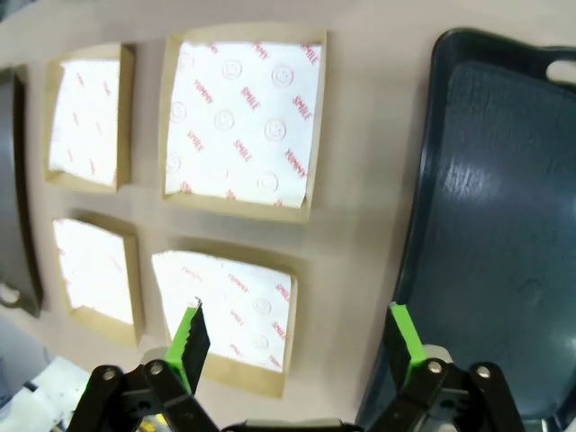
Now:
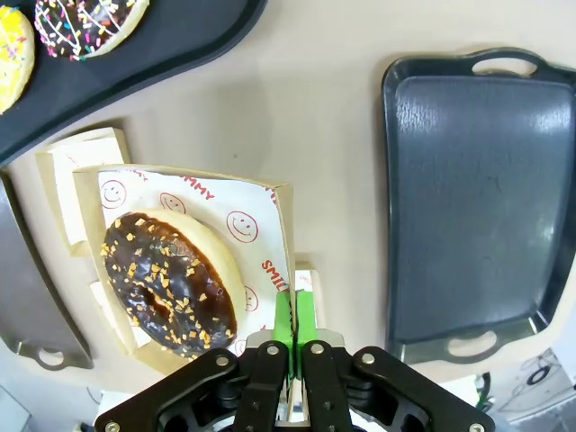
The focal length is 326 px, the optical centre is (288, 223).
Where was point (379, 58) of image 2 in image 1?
[435, 32]
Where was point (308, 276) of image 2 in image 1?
[285, 286]
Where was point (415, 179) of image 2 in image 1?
[453, 193]
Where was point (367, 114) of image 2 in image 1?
[409, 94]
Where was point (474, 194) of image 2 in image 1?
[523, 237]
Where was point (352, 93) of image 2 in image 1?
[395, 63]
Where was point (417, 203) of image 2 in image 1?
[448, 228]
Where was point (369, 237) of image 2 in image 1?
[376, 257]
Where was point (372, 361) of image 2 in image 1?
on the gripper
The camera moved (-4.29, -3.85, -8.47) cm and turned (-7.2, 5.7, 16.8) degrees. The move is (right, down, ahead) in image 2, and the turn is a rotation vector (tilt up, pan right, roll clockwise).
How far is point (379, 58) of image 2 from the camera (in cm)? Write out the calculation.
Match in image 1: (435, 32)
Lens distortion: too large to triangulate
Estimated depth ≈ 27.4 cm
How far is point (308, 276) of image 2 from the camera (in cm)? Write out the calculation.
Match in image 1: (285, 286)
Lens distortion: small
Corrected for the turn = (285, 286) rotated by (7.2, -5.7, -16.8) degrees = (265, 248)
Disparity in x = 265 - 308 = -43 px
Pixels from centre = 265 - 288 = -23 px
Depth = (focal length × move right - pixels from centre × move ahead) / disparity = (326 × (-4.29) - (-23) × (-8.47)) / (-43) = (-1398.54 - 194.81) / (-43) = -1593.35 / (-43) = 37.1 cm
